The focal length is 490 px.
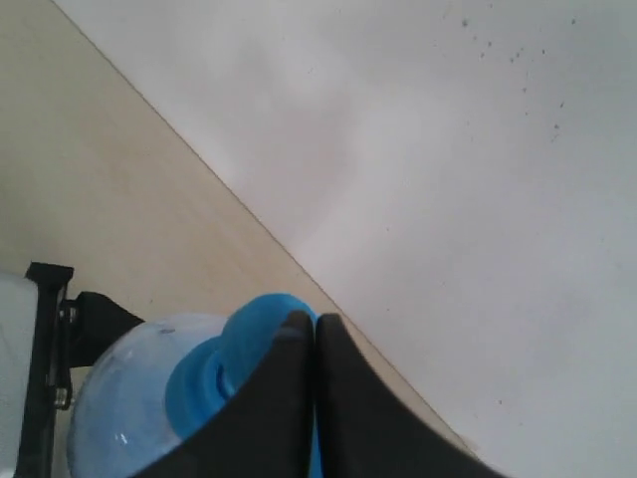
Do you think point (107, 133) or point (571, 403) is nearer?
point (571, 403)

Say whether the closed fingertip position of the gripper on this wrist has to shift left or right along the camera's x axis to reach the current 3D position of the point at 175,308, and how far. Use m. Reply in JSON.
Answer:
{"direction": "left", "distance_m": 0.117}

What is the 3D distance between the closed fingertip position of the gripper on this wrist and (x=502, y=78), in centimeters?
26.4

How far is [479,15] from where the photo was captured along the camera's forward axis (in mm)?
314

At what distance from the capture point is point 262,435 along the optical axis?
0.068 m

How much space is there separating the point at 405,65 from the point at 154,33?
1.052 feet

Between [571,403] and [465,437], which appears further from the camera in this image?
[465,437]

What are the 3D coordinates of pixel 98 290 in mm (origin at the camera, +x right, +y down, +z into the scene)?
(-173, 57, 392)

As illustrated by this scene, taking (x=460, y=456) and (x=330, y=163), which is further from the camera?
(x=330, y=163)

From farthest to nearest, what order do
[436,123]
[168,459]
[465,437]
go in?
[465,437] > [436,123] > [168,459]

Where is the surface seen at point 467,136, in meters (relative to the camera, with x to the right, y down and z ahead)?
(0.108, -0.059, 0.352)

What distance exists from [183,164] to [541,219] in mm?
352

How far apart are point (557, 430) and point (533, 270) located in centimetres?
14.4

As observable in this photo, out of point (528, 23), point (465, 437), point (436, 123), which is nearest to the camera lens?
point (528, 23)

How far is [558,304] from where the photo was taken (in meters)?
0.357

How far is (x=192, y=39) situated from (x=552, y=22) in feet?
1.155

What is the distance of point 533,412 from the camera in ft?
1.342

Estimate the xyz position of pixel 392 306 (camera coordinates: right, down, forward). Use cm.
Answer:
(7.3, 8.4, 47.0)

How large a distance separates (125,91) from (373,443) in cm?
56.9

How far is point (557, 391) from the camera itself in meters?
0.386

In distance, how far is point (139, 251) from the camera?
43.1 centimetres

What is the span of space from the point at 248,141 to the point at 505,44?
28.1 centimetres

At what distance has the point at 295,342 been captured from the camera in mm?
99

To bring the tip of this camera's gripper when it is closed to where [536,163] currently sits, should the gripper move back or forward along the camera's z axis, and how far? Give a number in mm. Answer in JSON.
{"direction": "forward", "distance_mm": 207}

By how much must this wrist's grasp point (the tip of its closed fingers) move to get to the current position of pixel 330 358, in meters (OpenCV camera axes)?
(0.003, -0.005, -0.027)

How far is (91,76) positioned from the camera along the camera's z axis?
1.805 feet

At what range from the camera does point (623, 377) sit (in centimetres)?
34.6
